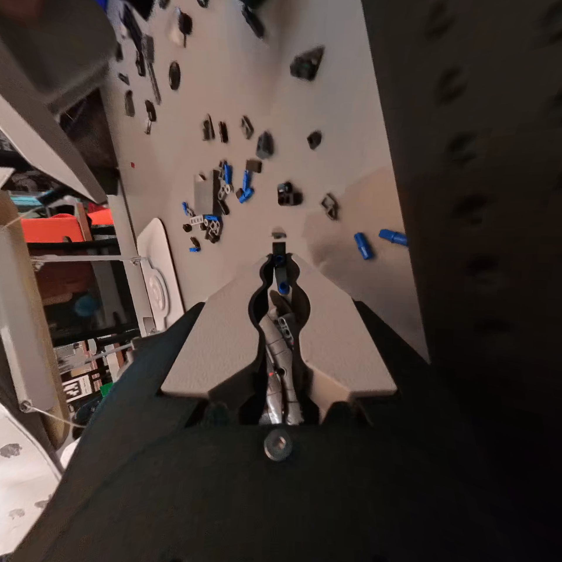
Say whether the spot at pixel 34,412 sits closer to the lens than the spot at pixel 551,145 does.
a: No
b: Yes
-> a
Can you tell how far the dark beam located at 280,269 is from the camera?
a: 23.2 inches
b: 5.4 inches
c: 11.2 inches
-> b
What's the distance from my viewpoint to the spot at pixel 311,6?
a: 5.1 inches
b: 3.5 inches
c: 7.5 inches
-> a
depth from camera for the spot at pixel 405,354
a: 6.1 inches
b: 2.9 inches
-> b
